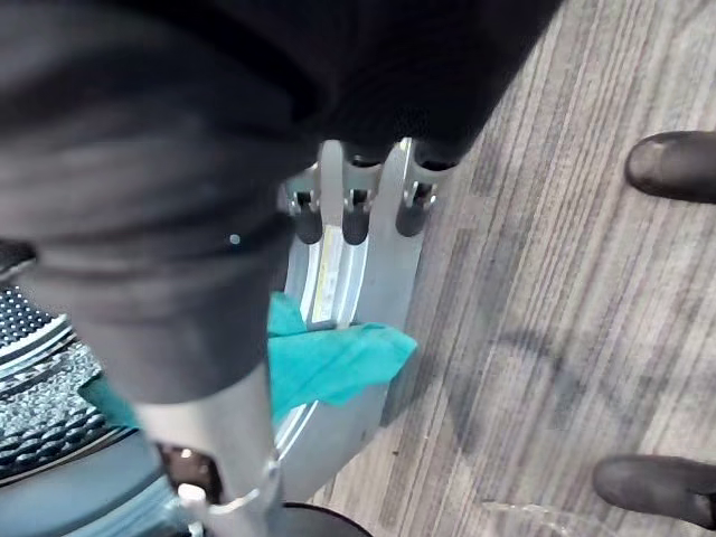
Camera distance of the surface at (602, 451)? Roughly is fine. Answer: 404mm
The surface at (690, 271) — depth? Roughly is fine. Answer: 350mm
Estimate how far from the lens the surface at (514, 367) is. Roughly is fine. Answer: 454mm
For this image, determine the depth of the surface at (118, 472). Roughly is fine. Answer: 231mm
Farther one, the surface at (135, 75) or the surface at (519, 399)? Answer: the surface at (519, 399)
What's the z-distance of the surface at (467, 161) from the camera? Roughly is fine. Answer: 467mm
